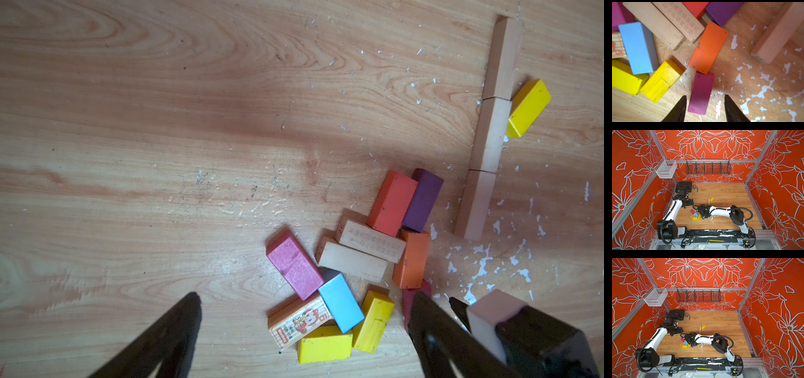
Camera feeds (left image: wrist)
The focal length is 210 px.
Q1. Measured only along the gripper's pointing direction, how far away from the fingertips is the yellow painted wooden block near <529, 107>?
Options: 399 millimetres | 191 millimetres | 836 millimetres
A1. 191 millimetres

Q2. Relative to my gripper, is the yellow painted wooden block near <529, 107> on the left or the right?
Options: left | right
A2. right

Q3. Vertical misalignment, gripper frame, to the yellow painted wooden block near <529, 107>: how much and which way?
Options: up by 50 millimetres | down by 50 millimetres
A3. up by 50 millimetres

